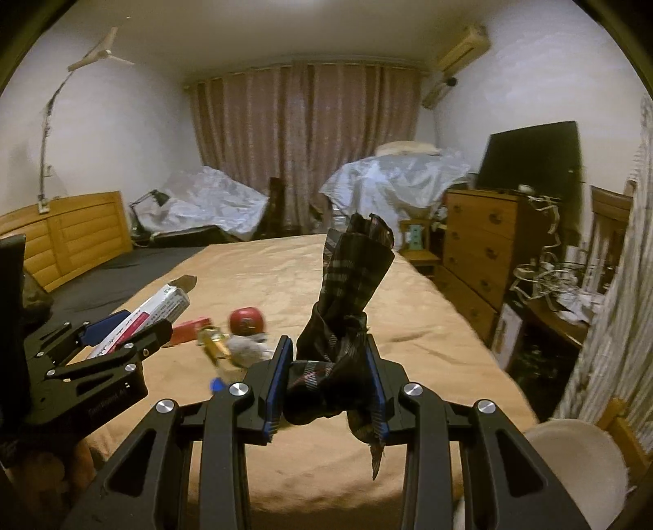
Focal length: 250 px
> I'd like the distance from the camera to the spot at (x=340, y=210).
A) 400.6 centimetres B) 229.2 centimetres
B
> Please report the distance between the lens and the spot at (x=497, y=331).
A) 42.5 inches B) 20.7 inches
A
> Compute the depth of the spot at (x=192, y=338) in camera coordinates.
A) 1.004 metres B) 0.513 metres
B
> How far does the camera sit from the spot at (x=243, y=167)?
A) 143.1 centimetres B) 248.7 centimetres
B
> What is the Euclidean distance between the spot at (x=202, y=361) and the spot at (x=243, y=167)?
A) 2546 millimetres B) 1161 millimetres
A
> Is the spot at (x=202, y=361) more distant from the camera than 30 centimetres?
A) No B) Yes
B
